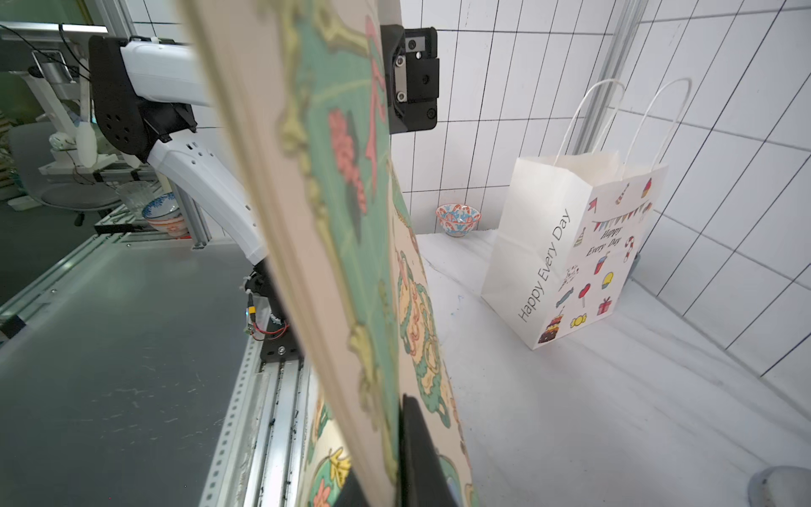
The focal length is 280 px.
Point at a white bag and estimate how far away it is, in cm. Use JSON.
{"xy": [570, 246], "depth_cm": 38.7}
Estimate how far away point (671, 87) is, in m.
0.563
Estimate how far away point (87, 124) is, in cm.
59.0
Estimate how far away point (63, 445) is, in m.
0.350
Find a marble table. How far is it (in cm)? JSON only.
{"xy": [613, 417], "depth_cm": 39.0}
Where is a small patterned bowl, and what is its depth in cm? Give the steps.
Location: (458, 217)
Opposite edges: (436, 220), (480, 220)
Apparent size = 480 − 436 = 44 px
Physical size ≈ 11.4 cm
Depth = focal length × physical size ÷ apparent size = 280 × 11.4 ÷ 44 = 72.5 cm
